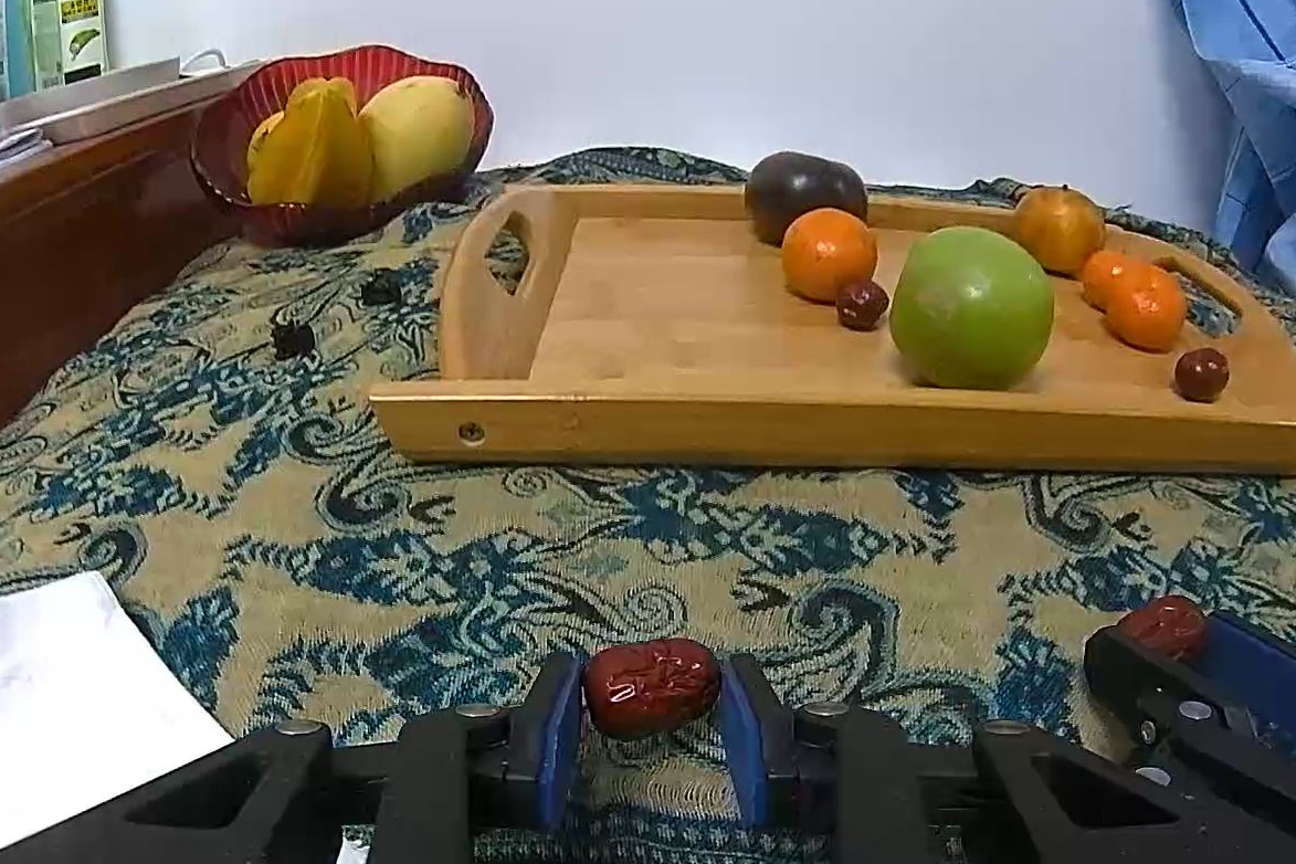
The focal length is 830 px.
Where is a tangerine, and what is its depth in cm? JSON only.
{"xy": [828, 248], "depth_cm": 33.3}
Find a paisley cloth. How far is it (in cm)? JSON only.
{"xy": [294, 567], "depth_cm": 22.0}
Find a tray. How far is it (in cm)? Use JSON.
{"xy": [650, 337], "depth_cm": 31.7}
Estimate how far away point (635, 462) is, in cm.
25.7
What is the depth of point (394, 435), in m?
0.248
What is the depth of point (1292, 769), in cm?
10.6
